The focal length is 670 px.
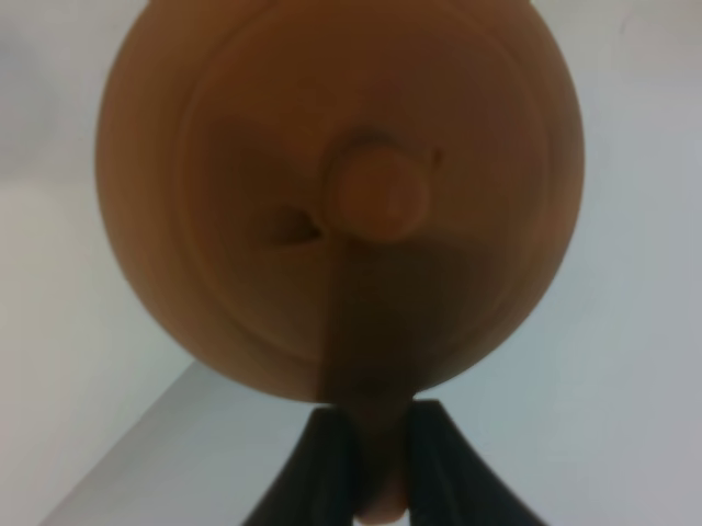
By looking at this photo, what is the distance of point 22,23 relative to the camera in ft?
0.620

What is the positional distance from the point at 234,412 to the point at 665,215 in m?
0.294

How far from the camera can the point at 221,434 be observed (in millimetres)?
423

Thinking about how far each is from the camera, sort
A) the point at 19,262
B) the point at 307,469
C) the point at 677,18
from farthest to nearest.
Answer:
the point at 677,18
the point at 19,262
the point at 307,469

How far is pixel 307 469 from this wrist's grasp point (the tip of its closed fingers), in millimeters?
29

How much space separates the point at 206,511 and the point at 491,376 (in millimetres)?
201

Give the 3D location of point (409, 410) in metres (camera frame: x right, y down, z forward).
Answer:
(0.009, 0.024, 0.110)

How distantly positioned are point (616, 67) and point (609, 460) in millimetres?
259

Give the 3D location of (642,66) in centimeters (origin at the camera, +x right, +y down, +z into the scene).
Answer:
(16.8, -11.5, 39.2)

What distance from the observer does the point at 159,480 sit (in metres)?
0.435

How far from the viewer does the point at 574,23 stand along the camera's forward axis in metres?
0.375

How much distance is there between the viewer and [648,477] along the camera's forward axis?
470mm

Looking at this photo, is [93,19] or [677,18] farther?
[677,18]

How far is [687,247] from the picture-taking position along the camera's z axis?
1.383 ft

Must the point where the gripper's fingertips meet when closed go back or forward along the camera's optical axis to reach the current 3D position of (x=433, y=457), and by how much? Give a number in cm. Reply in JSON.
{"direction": "back", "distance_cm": 2.6}

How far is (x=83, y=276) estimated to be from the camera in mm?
288

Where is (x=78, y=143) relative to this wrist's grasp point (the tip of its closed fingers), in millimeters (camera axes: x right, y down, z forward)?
(-98, -72, 114)

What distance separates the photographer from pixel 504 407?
437mm

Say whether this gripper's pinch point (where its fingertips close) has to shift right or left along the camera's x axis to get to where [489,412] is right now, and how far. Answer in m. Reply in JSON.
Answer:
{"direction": "right", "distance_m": 0.086}

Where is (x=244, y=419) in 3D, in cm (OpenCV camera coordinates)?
(-6.8, 9.7, 41.8)

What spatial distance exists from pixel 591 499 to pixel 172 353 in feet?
0.986

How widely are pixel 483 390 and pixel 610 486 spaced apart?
0.121 meters

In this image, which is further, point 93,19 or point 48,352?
point 48,352

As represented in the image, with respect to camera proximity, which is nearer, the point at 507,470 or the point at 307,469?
the point at 307,469

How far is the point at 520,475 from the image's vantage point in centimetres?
45.1

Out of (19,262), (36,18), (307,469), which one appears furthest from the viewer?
(19,262)

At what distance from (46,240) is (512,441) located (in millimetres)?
316
